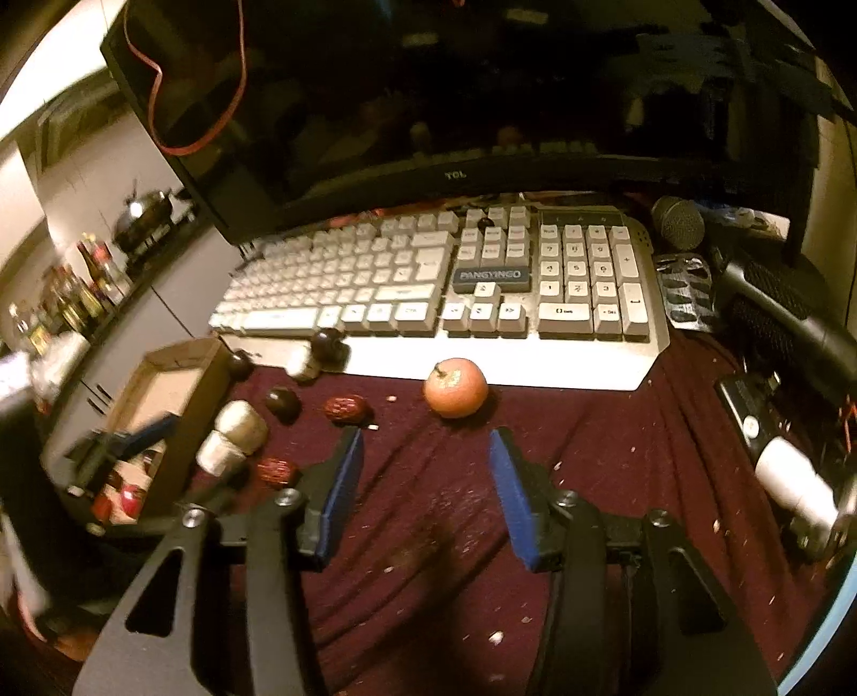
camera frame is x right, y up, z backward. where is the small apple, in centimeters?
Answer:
(1.7, -1.8, -17.4)
